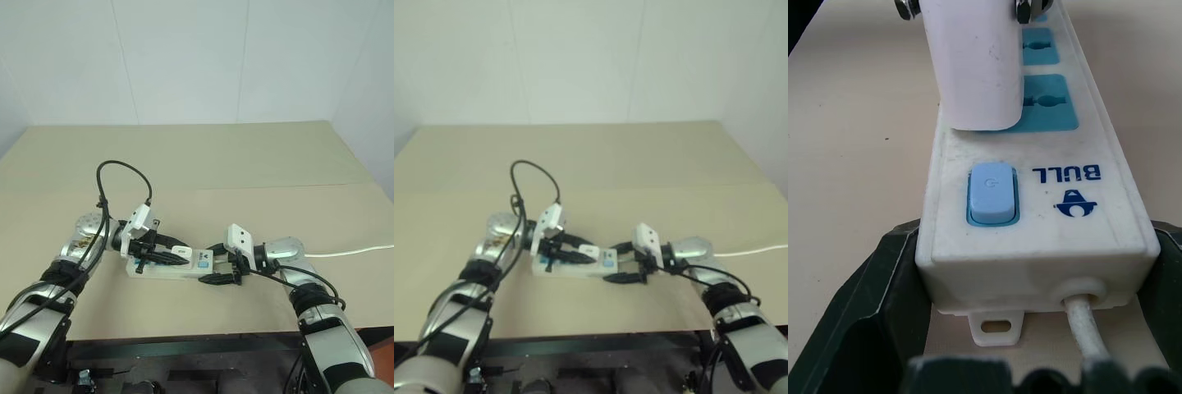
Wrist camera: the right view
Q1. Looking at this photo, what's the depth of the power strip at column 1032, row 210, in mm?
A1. roughly 80 millimetres

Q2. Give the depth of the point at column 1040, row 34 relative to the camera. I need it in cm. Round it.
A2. roughly 14 centimetres

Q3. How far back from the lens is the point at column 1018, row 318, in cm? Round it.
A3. roughly 9 centimetres

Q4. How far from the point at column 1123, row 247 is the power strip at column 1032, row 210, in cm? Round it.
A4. roughly 2 centimetres

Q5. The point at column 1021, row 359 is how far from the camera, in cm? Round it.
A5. roughly 10 centimetres

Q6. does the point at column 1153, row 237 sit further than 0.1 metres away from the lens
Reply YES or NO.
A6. NO

